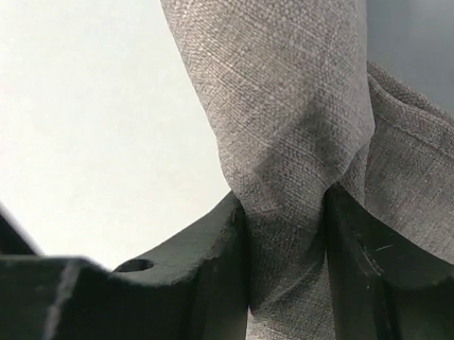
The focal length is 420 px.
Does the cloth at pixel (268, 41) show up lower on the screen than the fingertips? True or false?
false
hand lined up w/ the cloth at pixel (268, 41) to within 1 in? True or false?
false
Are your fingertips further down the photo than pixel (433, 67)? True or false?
true
